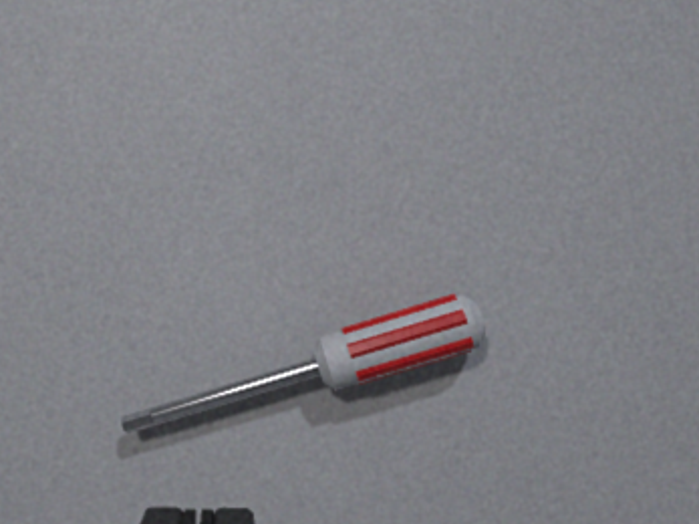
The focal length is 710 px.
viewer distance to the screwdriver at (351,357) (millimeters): 207
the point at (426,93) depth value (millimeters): 222
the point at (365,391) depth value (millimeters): 226
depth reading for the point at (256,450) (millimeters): 224
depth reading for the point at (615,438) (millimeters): 232
